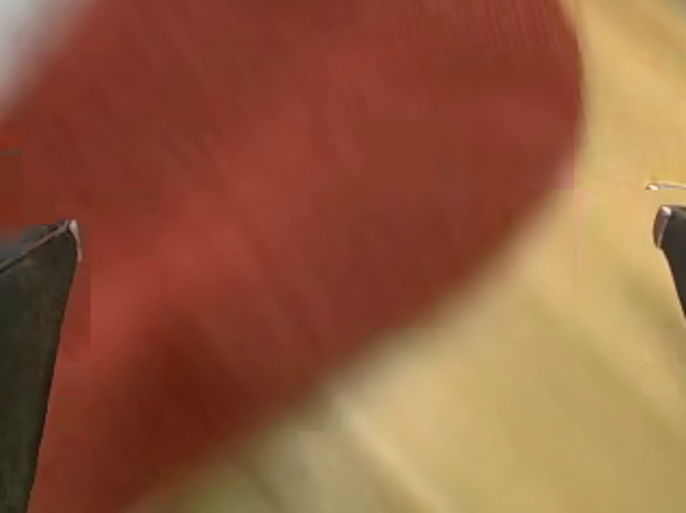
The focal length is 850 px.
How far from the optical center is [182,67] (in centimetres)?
18.9

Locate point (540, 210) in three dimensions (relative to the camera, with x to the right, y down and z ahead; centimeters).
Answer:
(4.3, -1.0, 18.5)

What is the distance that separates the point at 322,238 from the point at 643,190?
0.233 ft

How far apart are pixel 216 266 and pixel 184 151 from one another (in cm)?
2.7

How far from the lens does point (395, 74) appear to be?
188 millimetres

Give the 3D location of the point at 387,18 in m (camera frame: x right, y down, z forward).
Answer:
(0.010, -0.056, 0.192)

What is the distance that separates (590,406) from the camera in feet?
0.581

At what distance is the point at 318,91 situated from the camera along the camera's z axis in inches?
7.33

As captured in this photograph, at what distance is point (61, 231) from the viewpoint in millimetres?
100

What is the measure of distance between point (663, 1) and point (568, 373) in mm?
91

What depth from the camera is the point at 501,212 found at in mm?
184

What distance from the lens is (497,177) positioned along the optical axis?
7.29 inches

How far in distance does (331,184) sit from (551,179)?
0.048 meters

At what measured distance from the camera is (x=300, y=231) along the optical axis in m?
0.179

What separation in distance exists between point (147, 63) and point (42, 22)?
0.097 feet

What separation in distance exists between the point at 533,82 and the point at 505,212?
3.1cm

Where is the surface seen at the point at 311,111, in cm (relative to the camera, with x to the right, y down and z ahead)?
(-0.7, -3.2, 18.5)

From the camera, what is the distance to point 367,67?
0.188 meters
